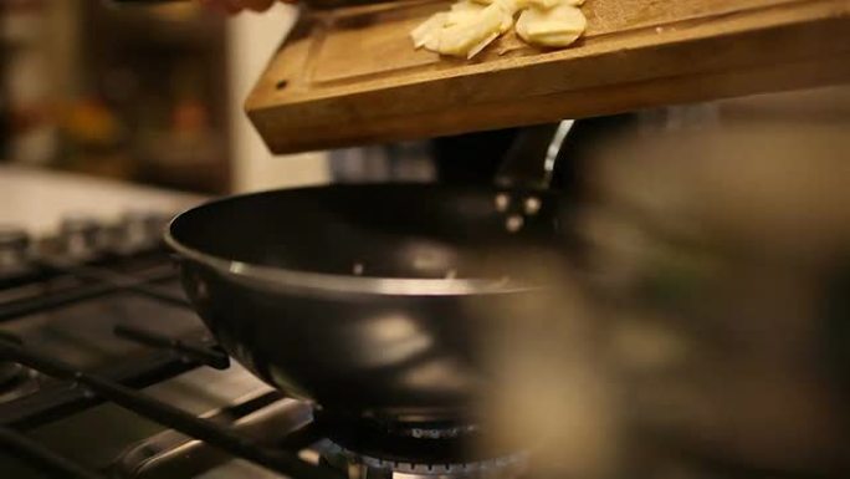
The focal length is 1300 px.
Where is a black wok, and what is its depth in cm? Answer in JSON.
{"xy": [364, 285], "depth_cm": 72.4}
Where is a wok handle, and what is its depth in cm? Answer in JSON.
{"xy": [533, 156], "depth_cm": 97.9}
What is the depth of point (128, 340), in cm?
95.9
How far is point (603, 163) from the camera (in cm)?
99.3
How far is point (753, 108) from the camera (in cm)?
105.0
